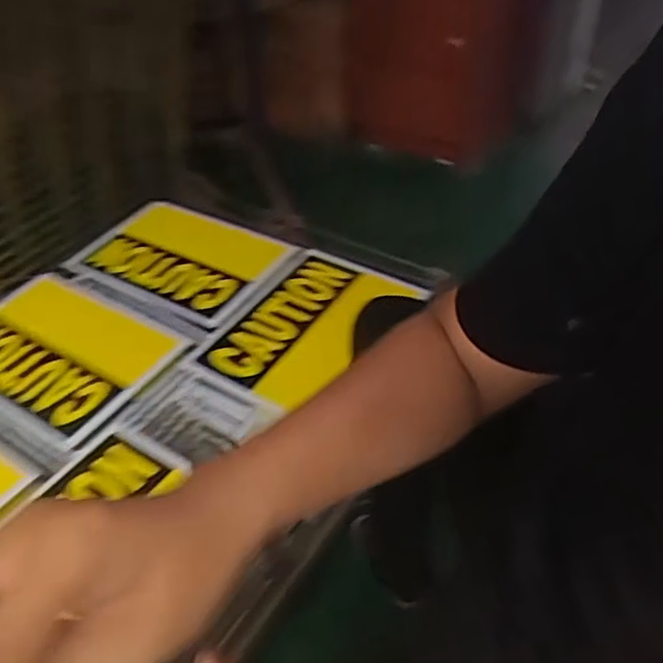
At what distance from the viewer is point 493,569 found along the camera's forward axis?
0.489 meters

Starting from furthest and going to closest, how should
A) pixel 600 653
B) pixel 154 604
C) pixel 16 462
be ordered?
pixel 16 462, pixel 600 653, pixel 154 604

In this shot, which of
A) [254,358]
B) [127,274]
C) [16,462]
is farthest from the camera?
[127,274]

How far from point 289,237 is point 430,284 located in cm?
29.1

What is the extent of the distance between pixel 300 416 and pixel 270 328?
0.712 m

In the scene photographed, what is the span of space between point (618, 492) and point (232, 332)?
70.3cm

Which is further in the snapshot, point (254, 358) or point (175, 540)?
point (254, 358)

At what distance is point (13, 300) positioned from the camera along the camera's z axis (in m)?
1.103

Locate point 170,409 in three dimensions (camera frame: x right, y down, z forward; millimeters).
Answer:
(-255, 124, 1027)

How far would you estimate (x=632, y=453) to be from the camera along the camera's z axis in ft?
1.609

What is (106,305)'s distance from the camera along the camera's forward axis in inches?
44.45

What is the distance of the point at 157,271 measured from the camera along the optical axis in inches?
46.48

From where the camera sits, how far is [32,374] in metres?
0.982

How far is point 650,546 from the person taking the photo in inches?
18.75

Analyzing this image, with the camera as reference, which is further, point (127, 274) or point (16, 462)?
point (127, 274)

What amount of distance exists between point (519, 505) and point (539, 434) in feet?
0.186

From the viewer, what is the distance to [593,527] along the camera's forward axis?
0.487m

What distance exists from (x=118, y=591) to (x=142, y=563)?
0.038 ft

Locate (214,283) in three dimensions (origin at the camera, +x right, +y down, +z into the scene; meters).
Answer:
(-0.206, -0.085, 1.141)

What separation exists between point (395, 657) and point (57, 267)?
0.957 m

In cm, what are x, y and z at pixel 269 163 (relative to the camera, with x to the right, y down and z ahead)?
(-20.7, -56.1, 216.4)

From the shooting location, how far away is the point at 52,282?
3.755 ft
